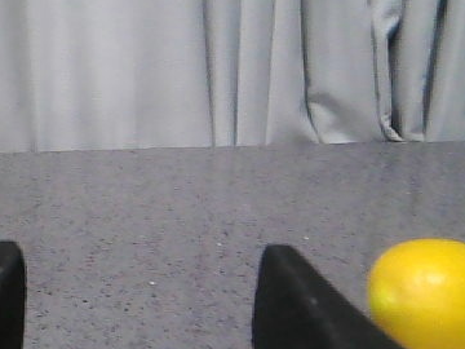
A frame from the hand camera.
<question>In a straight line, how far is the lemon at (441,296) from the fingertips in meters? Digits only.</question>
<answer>0.275</answer>
